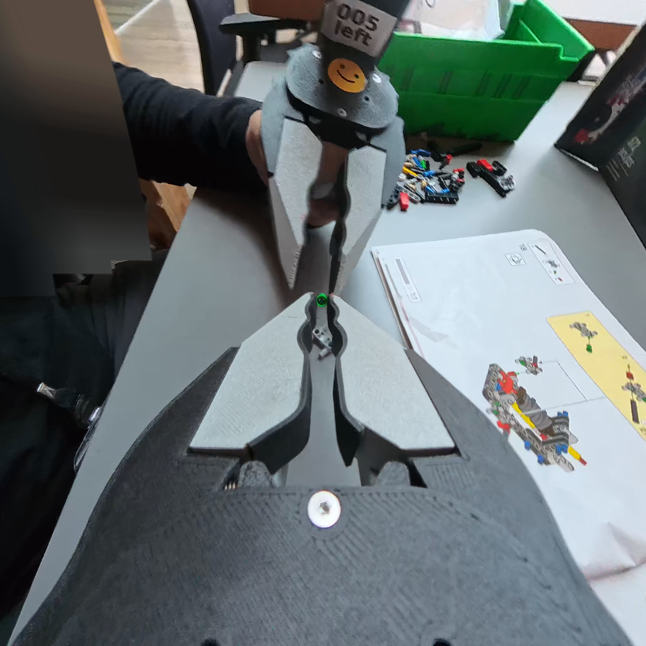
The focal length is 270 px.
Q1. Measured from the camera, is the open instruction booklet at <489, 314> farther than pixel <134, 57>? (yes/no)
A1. no

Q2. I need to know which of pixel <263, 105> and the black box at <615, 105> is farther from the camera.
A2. the black box at <615, 105>

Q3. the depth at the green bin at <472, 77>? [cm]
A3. 32.1 centimeters

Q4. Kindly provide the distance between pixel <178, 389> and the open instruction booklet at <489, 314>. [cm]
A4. 26.4 centimeters

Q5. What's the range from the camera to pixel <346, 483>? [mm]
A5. 175 millimeters

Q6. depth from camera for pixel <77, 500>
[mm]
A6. 165 millimeters

